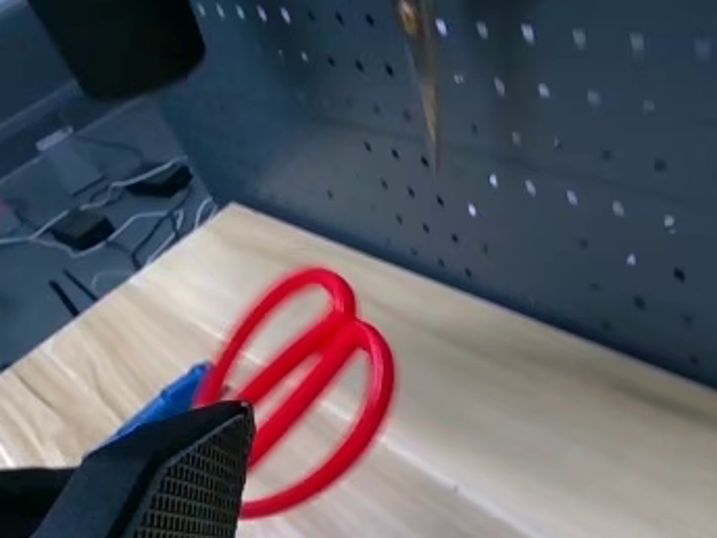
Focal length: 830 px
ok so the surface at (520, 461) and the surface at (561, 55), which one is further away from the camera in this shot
surface at (520, 461)
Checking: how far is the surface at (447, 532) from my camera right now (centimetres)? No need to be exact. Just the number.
34
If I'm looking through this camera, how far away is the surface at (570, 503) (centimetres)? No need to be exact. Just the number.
32
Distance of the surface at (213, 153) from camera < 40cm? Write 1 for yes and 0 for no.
0
